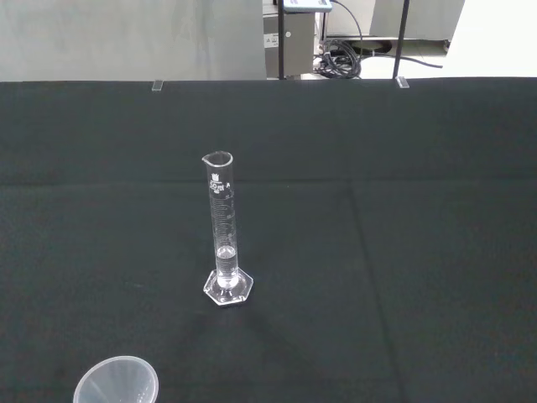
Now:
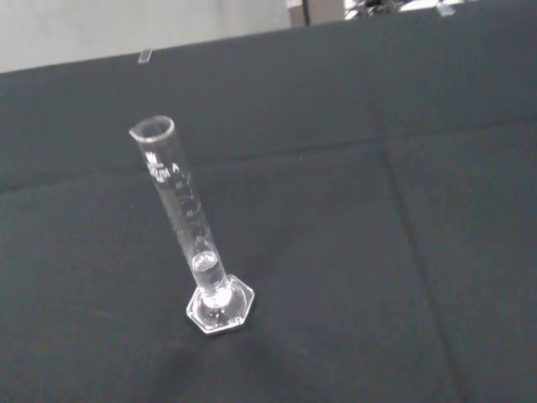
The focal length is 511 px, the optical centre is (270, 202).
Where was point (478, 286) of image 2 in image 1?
[408, 289]
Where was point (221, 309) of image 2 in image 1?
[230, 289]
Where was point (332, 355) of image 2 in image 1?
[308, 326]
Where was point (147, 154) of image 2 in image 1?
[213, 174]
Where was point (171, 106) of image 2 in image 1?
[181, 132]
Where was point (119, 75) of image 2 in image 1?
[135, 100]
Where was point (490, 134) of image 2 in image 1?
[425, 186]
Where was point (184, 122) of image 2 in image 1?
[192, 146]
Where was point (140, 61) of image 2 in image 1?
[153, 90]
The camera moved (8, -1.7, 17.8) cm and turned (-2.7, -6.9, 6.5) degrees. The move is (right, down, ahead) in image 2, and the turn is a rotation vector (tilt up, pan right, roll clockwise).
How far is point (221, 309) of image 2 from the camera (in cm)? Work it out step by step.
Same point in image 1: (230, 289)
Lens distortion: small
With the camera's turn undone = (230, 289) rotated by (2.7, 6.9, -6.5) degrees = (300, 265)
Parallax in x = 300 - 221 = 79 px
Pixels from centre = 300 - 270 = 30 px
Depth = (focal length * move right - pixels from centre * move ahead) / parallax = (511 * 8 - 30 * 17.8) / 79 = (4088 - 534) / 79 = 3554 / 79 = 45.0 cm
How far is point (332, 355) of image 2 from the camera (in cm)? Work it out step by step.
Same point in image 1: (308, 326)
Lens distortion: small
With the camera's turn undone = (308, 326) rotated by (2.7, 6.9, -6.5) degrees = (383, 294)
Parallax in y = 294 - 355 = -61 px
Pixels from centre = 294 - 202 = 92 px
Depth = (focal length * move down - pixels from centre * move ahead) / parallax = (511 * (-1.7) - 92 * 17.8) / (-61) = (-868.7 - 1637.6) / (-61) = -2506.3 / (-61) = 41.1 cm
